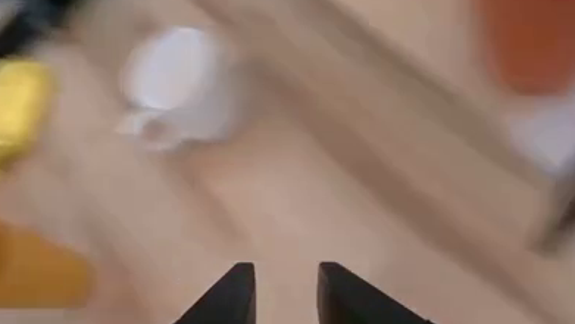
[request] If this photo were flipped left to right, which half would the yellow cup appear in, left or right?
[reply] right
[request] After a 90-degree clockwise rotation of the image, is the yellow cup positioned below or above the white mug?
[reply] above
[request] Seen from the wrist camera, if the arm fetches the white mug and brings it back to the gripper's starting point, is the trip back a move to the left?
[reply] no
